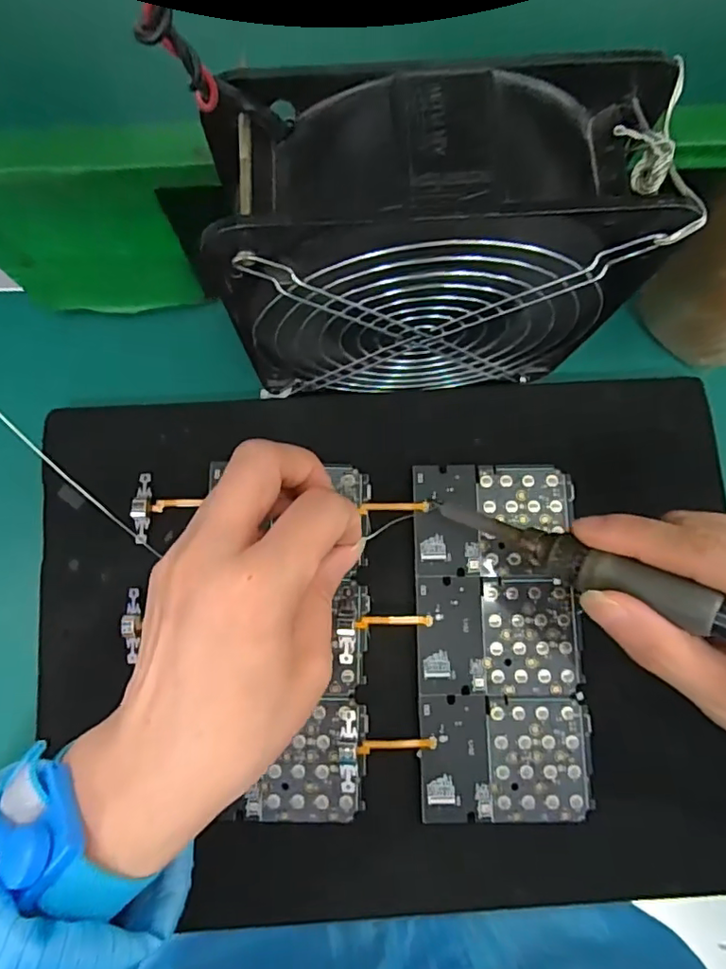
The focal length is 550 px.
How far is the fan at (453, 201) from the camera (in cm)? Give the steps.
Opposite edges: (200, 236), (705, 211)
Actual size ≈ 20.1 cm
Size in the image = √((705 - 200)² + (236 - 211)²) = 506 px
Distance from the camera = focal length · actual size / size in the image = 550 · 20.1 / 506 = 21.8 cm
